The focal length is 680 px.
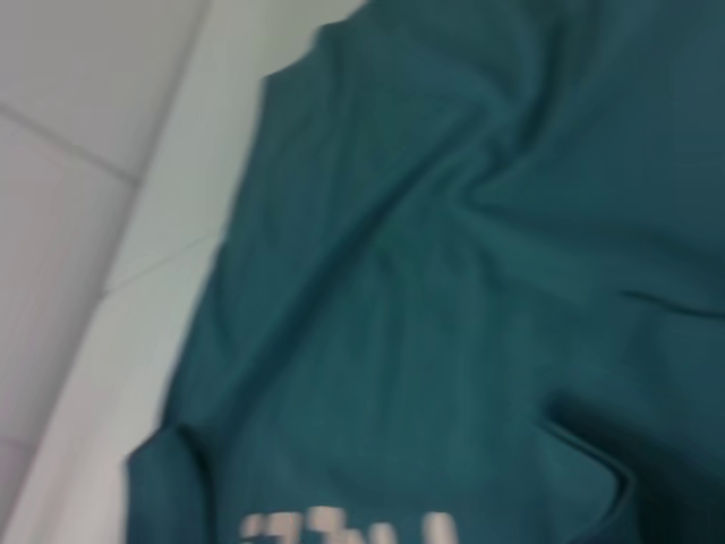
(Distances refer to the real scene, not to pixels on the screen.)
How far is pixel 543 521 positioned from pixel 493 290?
0.361 feet

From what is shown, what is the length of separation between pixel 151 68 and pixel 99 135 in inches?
5.74

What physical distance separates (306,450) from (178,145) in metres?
0.649

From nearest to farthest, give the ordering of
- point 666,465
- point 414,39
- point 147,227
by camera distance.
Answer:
point 666,465 → point 414,39 → point 147,227

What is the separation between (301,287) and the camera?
0.456 m

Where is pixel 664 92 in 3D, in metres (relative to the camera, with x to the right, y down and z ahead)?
(0.128, -0.080, 0.300)

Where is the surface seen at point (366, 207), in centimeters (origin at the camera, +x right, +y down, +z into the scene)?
(-0.2, -4.4, 44.2)

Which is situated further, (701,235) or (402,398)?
(402,398)

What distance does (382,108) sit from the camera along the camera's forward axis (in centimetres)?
50.1

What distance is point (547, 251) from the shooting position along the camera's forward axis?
310mm

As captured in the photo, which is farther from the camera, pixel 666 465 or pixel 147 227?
pixel 147 227

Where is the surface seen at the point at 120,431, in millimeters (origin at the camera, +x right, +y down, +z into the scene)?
(-228, 142, 634)

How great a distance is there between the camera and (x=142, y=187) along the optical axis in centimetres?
99.0

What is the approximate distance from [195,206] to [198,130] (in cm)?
17.0

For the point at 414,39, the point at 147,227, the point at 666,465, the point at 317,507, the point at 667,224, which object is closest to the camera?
the point at 666,465

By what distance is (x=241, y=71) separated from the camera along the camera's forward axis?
2.767 ft

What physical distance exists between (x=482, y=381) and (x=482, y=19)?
0.251 meters

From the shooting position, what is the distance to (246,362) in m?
0.474

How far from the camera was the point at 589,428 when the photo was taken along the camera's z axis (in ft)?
0.835

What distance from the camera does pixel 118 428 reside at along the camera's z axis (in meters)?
0.643

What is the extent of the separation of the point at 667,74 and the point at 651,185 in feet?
0.183

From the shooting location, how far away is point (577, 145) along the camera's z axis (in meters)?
0.325
